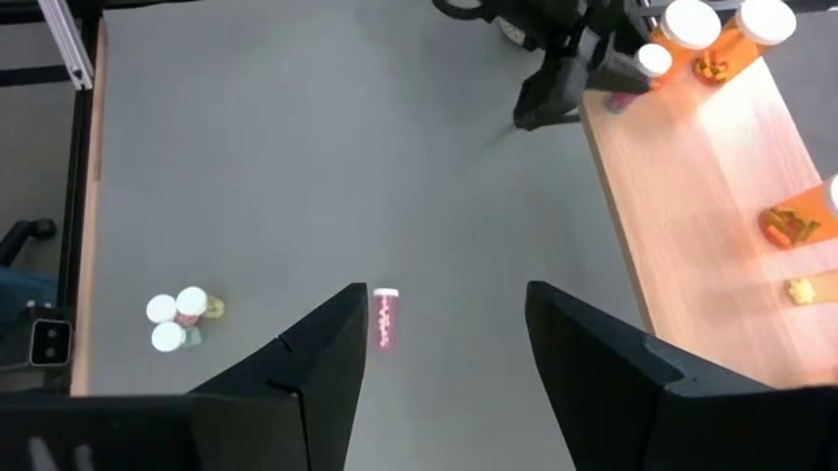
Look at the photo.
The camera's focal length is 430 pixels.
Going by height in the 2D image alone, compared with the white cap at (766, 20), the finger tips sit lower.
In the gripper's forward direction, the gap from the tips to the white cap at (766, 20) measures 283 millimetres.
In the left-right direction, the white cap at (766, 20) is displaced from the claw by 271 millimetres to the right.
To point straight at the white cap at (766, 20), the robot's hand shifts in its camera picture up.
